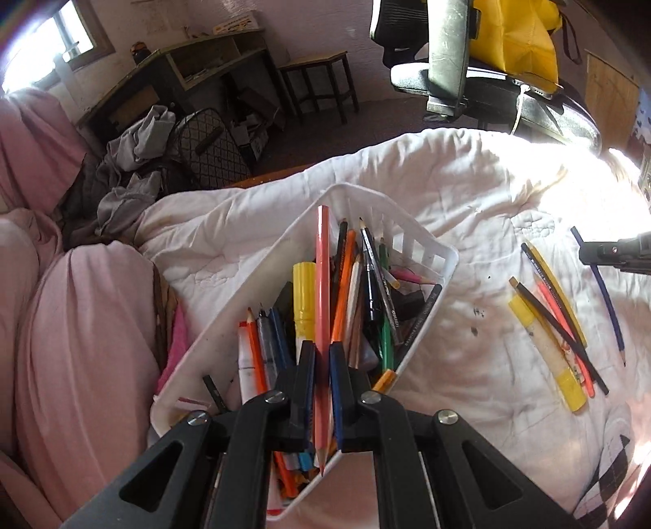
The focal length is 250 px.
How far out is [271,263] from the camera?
193 mm

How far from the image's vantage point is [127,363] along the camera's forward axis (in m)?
0.162

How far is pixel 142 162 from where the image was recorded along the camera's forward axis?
0.375 metres

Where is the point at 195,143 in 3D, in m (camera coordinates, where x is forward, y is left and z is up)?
(0.407, 0.255, 0.281)

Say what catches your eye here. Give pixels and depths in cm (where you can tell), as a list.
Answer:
- white basket [444,261]
- pink pencil [323,285]: 12.6 cm

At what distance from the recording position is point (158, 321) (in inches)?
9.01

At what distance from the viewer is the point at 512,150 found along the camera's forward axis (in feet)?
0.635

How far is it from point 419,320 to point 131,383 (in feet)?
0.788

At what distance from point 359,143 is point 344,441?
48.08 inches

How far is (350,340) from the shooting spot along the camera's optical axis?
16.9cm

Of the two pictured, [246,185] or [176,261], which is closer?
[176,261]

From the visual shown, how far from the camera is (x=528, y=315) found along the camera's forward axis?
17.4 centimetres

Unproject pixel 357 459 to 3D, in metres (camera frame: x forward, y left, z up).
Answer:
(0.169, -0.031, -0.149)

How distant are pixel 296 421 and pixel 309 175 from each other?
0.801 ft

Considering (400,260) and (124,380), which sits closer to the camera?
(124,380)

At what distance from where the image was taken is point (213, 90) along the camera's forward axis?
1.034 m

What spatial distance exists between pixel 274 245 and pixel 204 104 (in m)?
1.337
